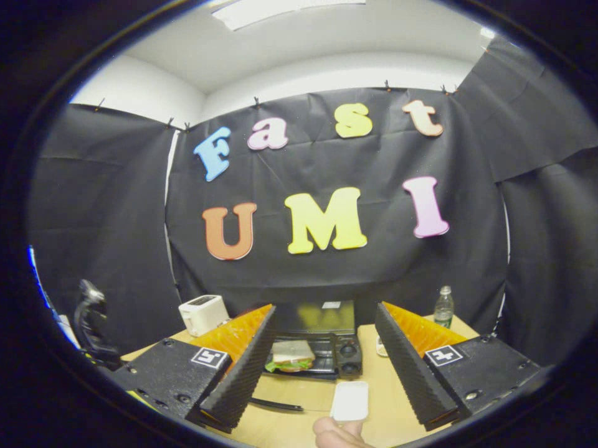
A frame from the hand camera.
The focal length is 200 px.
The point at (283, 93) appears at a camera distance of 1.045 meters.
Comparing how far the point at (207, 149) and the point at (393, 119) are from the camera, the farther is the point at (207, 149).
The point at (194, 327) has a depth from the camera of 0.659 meters.
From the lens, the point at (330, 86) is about 1.001 meters away.
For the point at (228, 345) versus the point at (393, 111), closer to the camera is the point at (228, 345).
